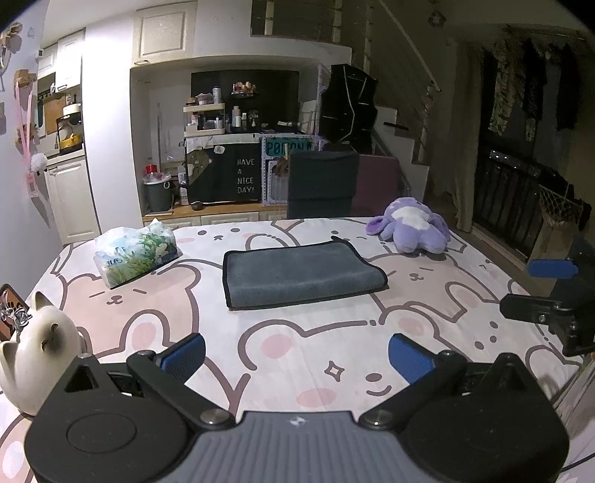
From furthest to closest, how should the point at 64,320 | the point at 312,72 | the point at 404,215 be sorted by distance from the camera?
the point at 312,72 > the point at 404,215 > the point at 64,320

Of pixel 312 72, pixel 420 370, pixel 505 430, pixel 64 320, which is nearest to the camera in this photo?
pixel 505 430

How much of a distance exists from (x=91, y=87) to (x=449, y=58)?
3.40 metres

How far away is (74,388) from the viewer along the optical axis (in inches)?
2.67

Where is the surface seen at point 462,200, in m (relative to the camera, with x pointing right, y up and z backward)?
(1.901, 0.807, -2.693)

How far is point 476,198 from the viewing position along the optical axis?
266.5cm

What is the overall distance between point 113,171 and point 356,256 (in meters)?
2.09

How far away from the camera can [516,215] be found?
7.083ft

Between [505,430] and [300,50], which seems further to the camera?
[300,50]

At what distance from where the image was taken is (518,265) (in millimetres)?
2146

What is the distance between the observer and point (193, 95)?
1948mm

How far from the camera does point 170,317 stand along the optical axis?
42.9 cm

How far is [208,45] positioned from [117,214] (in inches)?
60.18

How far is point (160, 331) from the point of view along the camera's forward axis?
40.0 centimetres

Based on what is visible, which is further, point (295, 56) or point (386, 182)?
point (386, 182)

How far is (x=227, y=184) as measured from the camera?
2.16 meters

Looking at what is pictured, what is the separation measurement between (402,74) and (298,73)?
933 mm

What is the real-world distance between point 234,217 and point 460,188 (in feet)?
8.16

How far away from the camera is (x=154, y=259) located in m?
0.53

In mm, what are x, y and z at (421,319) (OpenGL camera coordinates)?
(224, -87, -458)

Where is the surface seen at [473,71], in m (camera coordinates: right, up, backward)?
(1.932, 2.187, -1.962)

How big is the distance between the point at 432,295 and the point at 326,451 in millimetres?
543

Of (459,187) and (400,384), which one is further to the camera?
(459,187)
